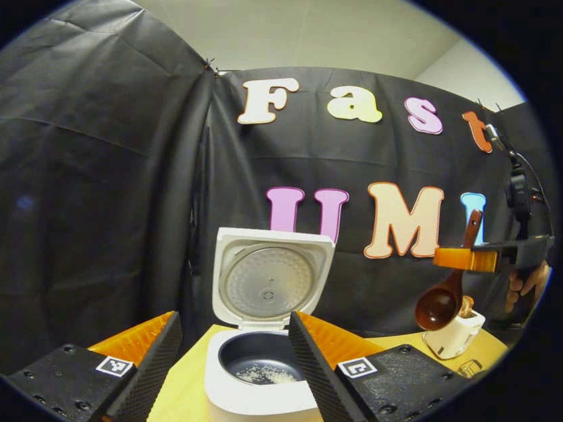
[INFO] the surface at (x=104, y=234) observed depth (mm): 380
[INFO] the surface at (x=275, y=161) z-depth (mm): 865
[INFO] sensor-to-surface at (x=161, y=307) distance (mm): 603
[INFO] depth at the surface at (x=167, y=147) (mm): 643
[INFO] distance camera to the surface at (x=221, y=167) (mm): 859
